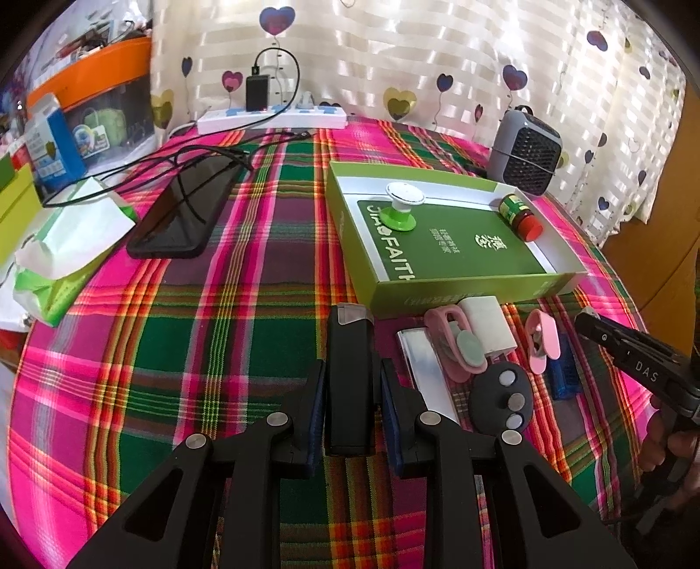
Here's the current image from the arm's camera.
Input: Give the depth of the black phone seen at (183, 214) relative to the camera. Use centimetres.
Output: Somewhere near 19.0 centimetres.
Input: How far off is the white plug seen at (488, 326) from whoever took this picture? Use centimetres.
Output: 15.1 centimetres from the camera.
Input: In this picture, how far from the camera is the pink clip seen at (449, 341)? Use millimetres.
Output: Roughly 141 millimetres.
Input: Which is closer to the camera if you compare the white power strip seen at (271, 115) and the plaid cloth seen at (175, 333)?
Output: The plaid cloth sits closer.
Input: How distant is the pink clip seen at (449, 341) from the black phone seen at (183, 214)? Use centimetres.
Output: About 22.4 centimetres, straight-line.
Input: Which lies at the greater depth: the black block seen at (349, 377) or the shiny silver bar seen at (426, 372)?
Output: That's the shiny silver bar.
